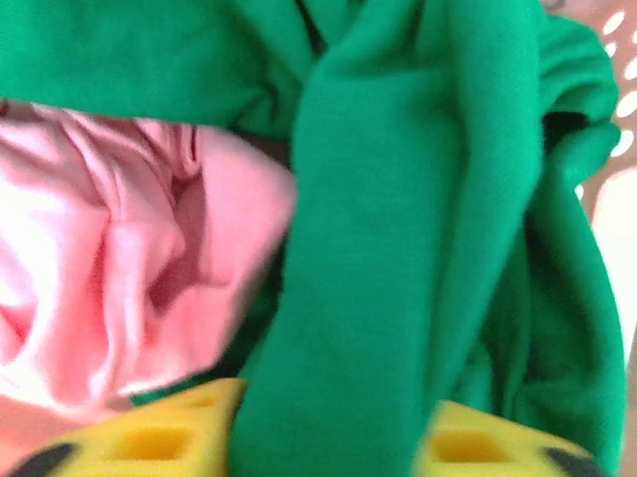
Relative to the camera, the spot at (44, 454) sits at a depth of 6.1 centimetres.
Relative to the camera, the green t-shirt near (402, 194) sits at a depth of 7.9 centimetres.
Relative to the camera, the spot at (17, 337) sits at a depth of 9.9 centimetres.
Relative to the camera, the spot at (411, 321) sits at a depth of 7.3 centimetres.
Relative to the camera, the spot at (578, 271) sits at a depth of 10.8 centimetres.
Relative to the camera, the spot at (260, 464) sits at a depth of 6.8 centimetres.
